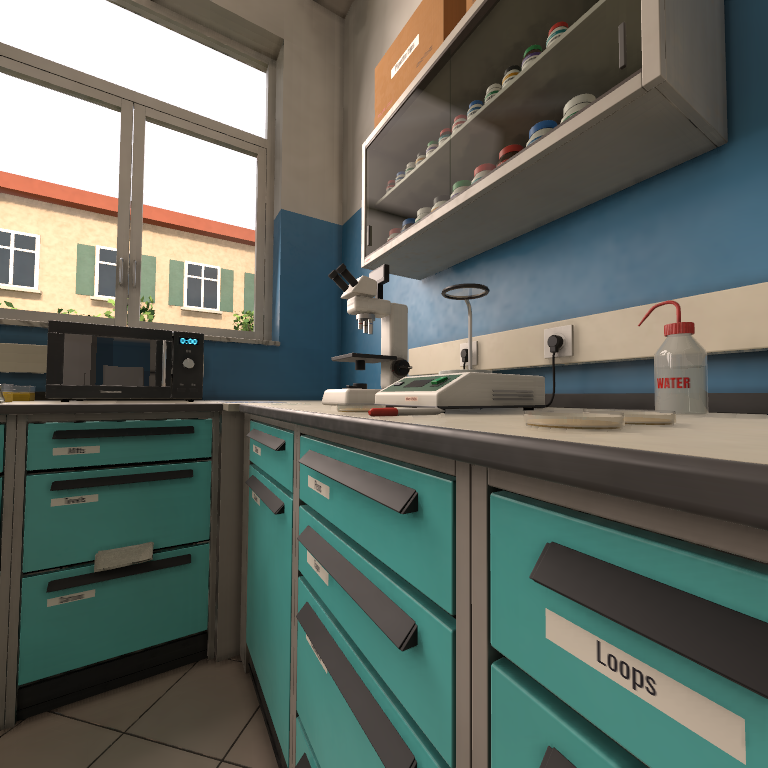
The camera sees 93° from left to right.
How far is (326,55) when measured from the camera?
2347 mm

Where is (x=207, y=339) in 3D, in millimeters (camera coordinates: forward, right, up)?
(1915, -935, 236)

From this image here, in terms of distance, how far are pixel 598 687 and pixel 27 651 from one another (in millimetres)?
1507

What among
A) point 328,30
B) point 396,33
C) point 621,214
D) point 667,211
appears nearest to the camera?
point 667,211

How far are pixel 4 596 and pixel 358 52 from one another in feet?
9.96

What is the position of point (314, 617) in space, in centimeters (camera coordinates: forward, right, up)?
(66.8, -12.8, -43.1)

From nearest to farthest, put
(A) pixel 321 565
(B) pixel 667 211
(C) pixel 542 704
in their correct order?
(C) pixel 542 704 < (A) pixel 321 565 < (B) pixel 667 211

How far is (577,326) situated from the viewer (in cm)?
94.8

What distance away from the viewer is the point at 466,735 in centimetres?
34.2

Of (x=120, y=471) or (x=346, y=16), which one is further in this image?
(x=346, y=16)

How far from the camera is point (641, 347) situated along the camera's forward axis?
32.27 inches

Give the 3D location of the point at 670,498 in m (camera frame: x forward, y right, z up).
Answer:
(0.181, 0.144, -0.057)

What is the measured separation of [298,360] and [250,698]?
1557mm

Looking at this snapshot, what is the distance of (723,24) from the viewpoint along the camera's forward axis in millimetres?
741

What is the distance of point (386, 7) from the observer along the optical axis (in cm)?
194.3

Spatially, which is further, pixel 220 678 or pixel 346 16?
pixel 346 16

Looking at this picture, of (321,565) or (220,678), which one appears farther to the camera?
(220,678)

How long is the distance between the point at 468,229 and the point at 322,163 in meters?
1.64

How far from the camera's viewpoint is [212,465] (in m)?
1.29

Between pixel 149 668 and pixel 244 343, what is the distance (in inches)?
56.49

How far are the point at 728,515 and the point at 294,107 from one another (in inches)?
110.36

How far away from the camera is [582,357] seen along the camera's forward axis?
36.81 inches

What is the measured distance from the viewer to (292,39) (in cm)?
223.1
